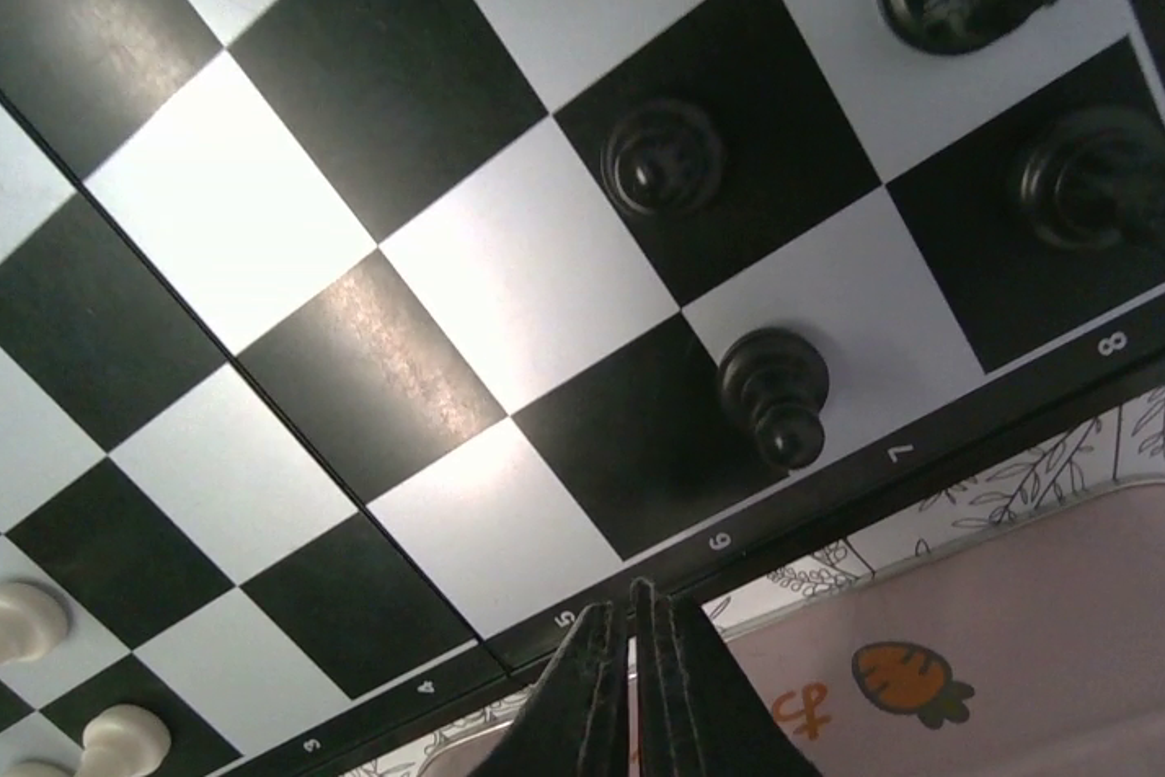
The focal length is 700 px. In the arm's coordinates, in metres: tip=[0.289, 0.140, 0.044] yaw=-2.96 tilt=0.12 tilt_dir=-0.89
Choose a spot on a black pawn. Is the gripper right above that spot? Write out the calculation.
Black pawn: at (774, 390)
Where the gripper would land: (656, 551)
Error right in the picture ≈ 0.016 m
Error up in the picture ≈ 0.034 m
Picture right, in the arm's axes = (cos(yaw), sin(yaw)) = (cos(-2.96), sin(-2.96)) = (-0.984, -0.181)
Picture up, in the arm's axes = (-sin(yaw), cos(yaw)) = (0.181, -0.984)
Move = error right × picture right + error up × picture up = 0.016 × (-0.984, -0.181) + 0.034 × (0.181, -0.984) = (-0.010, -0.036) m
New position = tip + move = (0.289, 0.140) + (-0.010, -0.036) = (0.279, 0.104) m
Distance to move = √((-0.010)² + (-0.036)²) = 0.037 m
Lined up (within 0.02 m)? 0.037 ≥ 0.02, so no
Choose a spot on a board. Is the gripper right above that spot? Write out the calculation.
Board: at (265, 208)
Where the gripper would land: (656, 551)
Error right in the picture ≈ -0.056 m
Error up in the picture ≈ 0.057 m
Picture right, in the arm's axes = (cos(yaw), sin(yaw)) = (cos(-2.96), sin(-2.96)) = (-0.984, -0.181)
Picture up, in the arm's axes = (-sin(yaw), cos(yaw)) = (0.181, -0.984)
Move = error right × picture right + error up × picture up = -0.056 × (-0.984, -0.181) + 0.057 × (0.181, -0.984) = (0.065, -0.046) m
New position = tip + move = (0.289, 0.140) + (0.065, -0.046) = (0.354, 0.094) m
Distance to move = √(0.065² + (-0.046)²) = 0.080 m
Lined up (within 0.02 m)? 0.080 ≥ 0.02, so no
